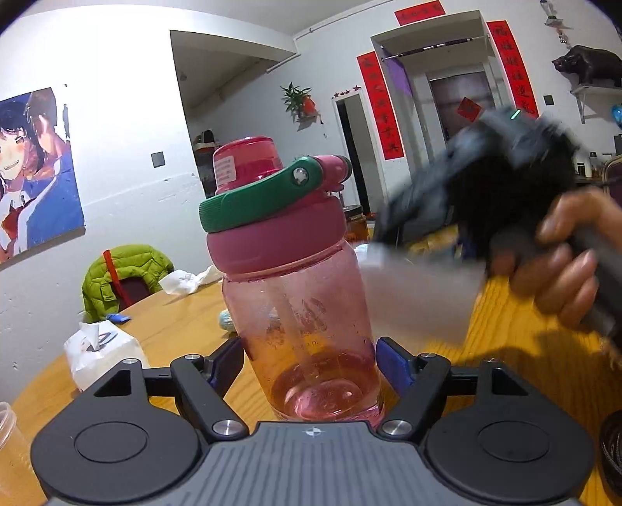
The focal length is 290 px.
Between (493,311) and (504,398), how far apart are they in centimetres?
25.4

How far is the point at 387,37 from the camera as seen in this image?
7.097 ft

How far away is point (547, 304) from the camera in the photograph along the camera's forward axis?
0.130 meters

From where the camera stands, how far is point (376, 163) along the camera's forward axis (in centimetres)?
290.0

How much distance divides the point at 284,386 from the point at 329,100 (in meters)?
3.188

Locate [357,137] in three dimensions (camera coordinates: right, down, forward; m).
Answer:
(0.404, -1.368, 2.826)

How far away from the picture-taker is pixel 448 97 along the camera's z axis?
115.46 inches

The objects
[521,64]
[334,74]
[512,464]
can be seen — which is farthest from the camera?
[334,74]

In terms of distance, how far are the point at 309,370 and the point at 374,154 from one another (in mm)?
2878

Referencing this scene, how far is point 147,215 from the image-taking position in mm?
1665

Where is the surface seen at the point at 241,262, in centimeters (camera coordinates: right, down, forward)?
(-2.8, -0.2, 10.3)

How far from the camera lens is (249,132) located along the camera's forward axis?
3.483 metres

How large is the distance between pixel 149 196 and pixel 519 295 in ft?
6.685

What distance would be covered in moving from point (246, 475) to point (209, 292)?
23.95 inches

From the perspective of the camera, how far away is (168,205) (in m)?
1.779

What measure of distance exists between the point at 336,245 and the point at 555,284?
0.437 ft

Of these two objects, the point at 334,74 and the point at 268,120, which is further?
the point at 268,120

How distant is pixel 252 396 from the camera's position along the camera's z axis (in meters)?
0.249

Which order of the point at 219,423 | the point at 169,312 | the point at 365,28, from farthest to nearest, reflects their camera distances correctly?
the point at 365,28 > the point at 169,312 > the point at 219,423

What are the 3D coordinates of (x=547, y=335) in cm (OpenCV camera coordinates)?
(21.3, 6.3, 20.2)

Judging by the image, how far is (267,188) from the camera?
94mm

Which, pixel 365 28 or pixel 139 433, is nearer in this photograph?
pixel 139 433

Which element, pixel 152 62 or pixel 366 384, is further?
pixel 152 62
